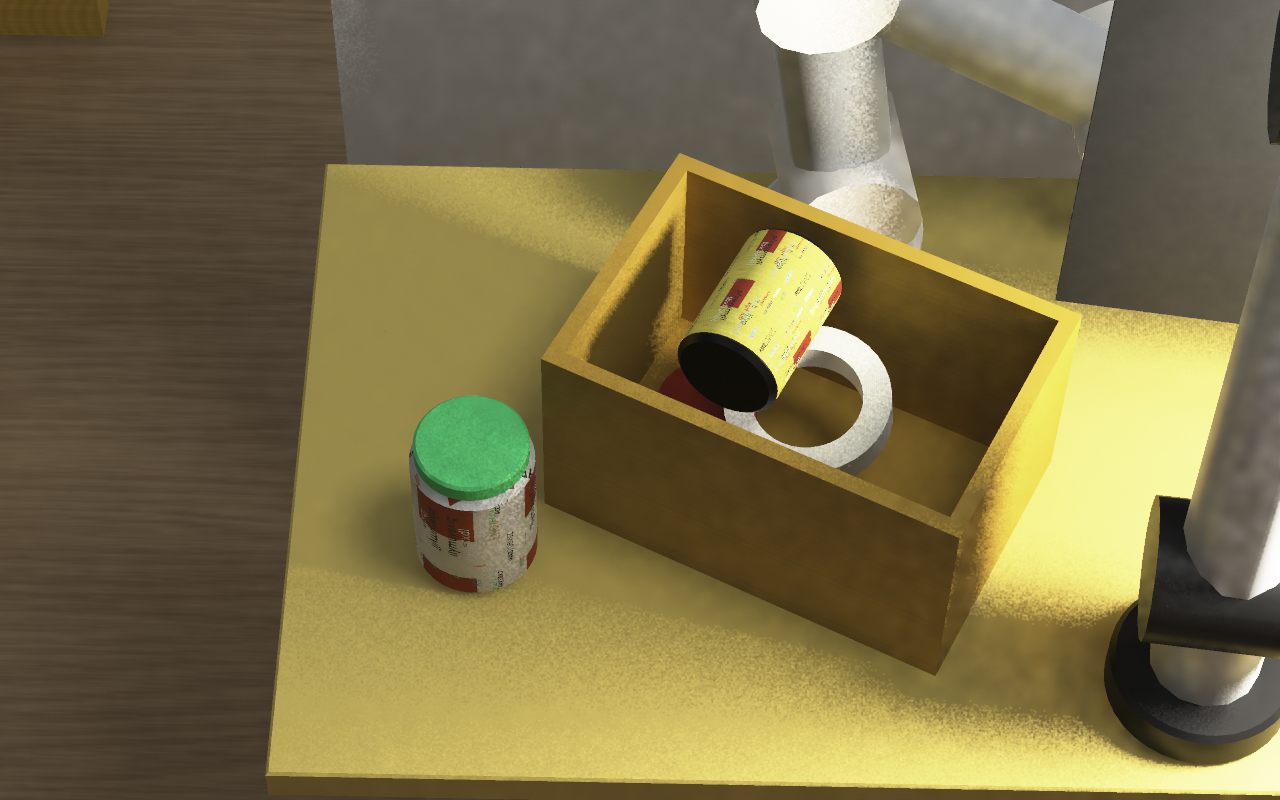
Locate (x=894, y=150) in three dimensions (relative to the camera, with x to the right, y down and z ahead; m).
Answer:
(0.180, -0.177, 2.167)

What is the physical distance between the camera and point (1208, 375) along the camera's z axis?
221.3 centimetres

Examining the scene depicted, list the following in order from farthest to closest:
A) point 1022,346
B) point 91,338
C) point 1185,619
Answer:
point 91,338 > point 1022,346 > point 1185,619

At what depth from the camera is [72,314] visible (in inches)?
129.13

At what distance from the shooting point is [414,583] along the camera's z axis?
6.894 ft

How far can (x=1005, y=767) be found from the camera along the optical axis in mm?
2023

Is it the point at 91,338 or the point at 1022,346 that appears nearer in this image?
the point at 1022,346

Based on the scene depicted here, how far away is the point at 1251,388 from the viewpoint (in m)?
1.756

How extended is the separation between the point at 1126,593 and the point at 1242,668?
0.143 m

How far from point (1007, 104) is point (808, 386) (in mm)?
439

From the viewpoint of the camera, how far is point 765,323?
201.6 centimetres

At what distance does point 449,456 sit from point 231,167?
4.795 ft

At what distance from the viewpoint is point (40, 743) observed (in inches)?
117.07

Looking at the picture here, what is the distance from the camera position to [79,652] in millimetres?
3034

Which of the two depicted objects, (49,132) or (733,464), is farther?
(49,132)

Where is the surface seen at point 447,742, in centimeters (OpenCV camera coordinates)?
(-12.8, 22.7, 202.9)

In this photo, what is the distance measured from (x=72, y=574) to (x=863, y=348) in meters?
1.252
